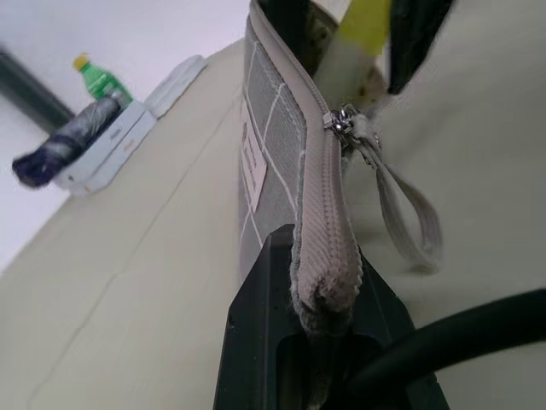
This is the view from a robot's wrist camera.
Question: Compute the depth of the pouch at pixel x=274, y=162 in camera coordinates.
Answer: approx. 12.2 centimeters

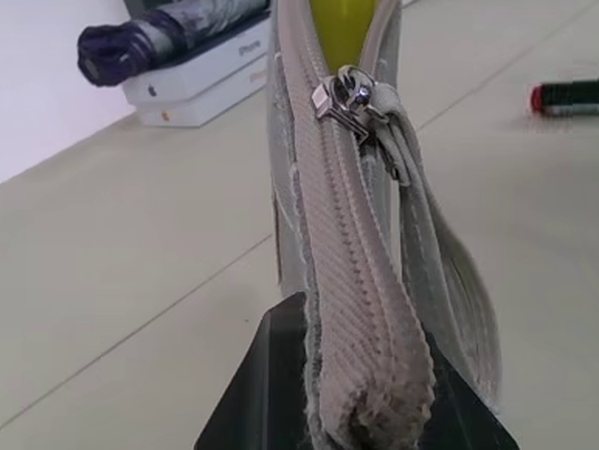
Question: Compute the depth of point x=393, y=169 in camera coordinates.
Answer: approx. 9.3 centimeters

